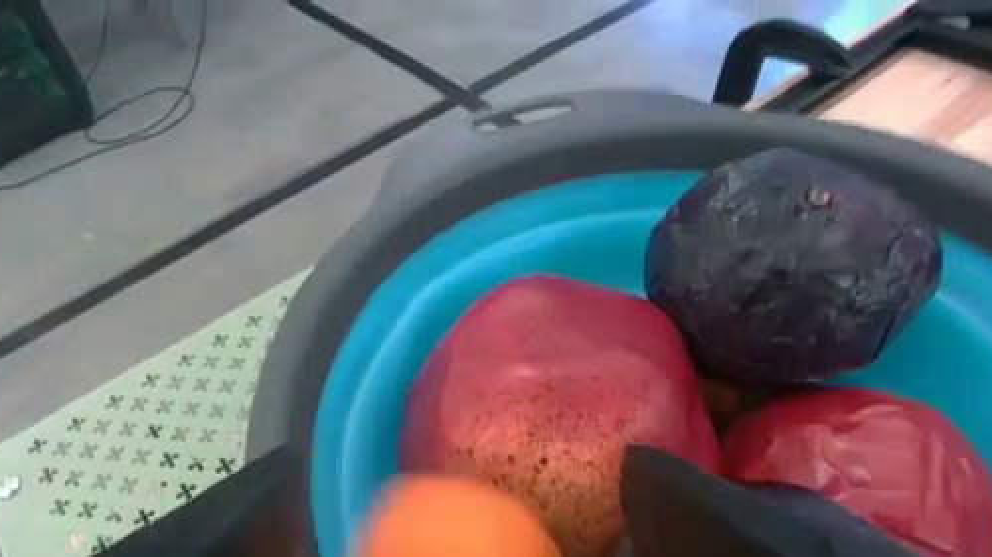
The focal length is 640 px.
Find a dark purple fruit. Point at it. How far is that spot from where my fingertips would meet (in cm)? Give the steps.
Where the fingertips would meet: pixel (476, 474), depth ≈ 11.0 cm
Dark purple fruit: pixel (793, 253), depth ≈ 15.1 cm
Ahead = object depth - fingertip depth = 15.1 - 11.0 = 4.1 cm
Right of the fingertips ≈ 7.9 cm
Down from the fingertips ≈ -4.5 cm
Total distance = √(ahead² + right² + down²) = √(4.1² + 7.9² + (-4.5)²) = 10.0 cm
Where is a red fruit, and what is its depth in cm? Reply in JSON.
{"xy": [858, 445], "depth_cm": 14.2}
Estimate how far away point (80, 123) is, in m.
2.576
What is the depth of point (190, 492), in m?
0.233
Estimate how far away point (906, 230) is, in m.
0.150
